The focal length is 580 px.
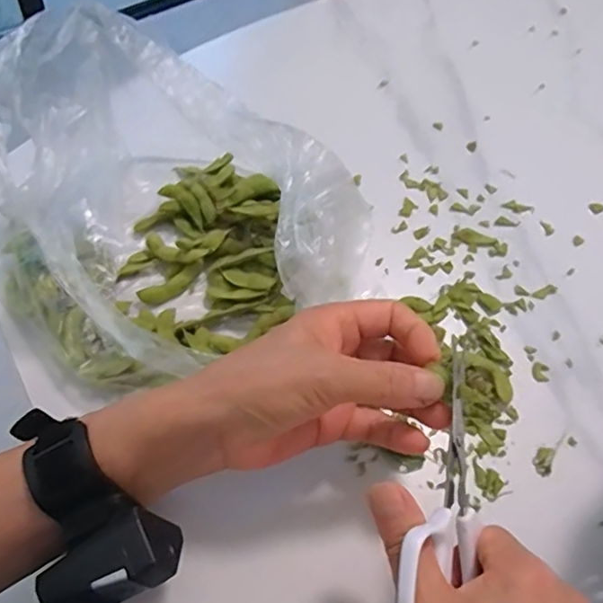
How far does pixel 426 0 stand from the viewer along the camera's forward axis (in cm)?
63.6

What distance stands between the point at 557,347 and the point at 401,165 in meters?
0.190

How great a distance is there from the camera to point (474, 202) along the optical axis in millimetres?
478

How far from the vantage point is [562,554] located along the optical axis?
31.8cm

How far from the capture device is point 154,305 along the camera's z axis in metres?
0.391

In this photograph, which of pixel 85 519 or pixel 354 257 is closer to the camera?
pixel 85 519

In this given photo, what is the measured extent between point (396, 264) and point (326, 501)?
18.4cm

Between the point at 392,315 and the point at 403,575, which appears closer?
the point at 403,575

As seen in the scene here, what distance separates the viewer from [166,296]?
1.304 ft

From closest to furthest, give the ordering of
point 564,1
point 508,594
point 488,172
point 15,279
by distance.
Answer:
point 508,594 → point 15,279 → point 488,172 → point 564,1

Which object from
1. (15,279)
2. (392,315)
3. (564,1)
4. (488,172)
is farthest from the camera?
(564,1)

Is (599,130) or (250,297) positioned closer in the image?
(250,297)

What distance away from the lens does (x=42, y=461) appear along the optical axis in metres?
0.267

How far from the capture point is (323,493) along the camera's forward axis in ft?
1.077

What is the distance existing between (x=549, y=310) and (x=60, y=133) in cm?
34.5

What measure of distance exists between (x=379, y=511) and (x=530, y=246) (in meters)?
0.272

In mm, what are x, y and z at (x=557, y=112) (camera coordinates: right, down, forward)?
(220, -158, 555)

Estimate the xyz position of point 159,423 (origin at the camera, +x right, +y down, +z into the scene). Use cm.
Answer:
(-6.8, 5.9, 26.8)

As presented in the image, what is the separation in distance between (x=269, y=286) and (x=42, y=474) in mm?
191

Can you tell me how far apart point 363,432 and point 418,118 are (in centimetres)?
32.0

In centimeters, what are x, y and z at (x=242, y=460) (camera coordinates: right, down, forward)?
(-3.0, 8.1, 28.5)

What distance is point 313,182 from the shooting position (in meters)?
0.354

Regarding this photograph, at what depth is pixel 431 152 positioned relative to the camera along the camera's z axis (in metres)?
0.507
